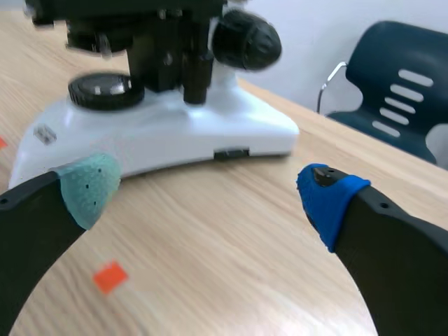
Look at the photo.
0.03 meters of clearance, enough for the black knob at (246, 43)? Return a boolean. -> False
